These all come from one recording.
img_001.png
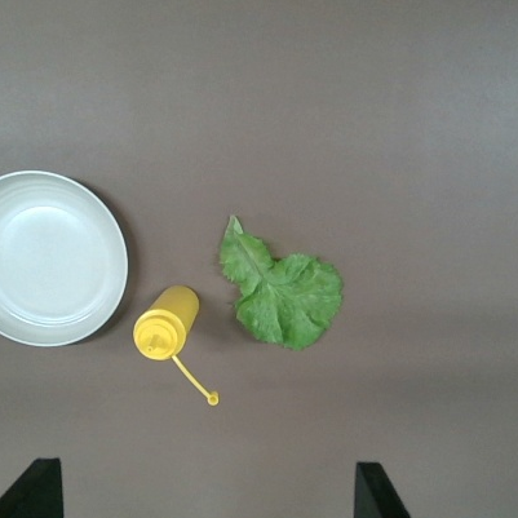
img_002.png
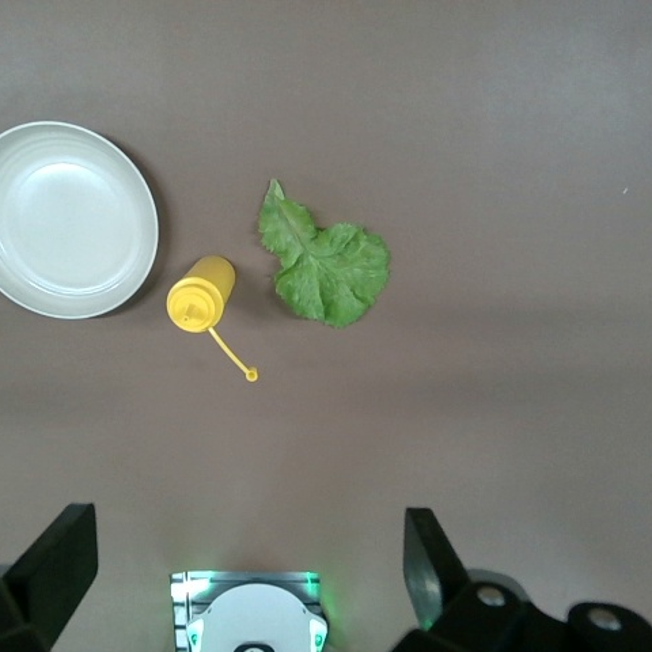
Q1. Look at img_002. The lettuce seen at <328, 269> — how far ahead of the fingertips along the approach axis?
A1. Around 40.9 centimetres

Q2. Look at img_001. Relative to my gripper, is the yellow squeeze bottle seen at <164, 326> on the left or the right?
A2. Left

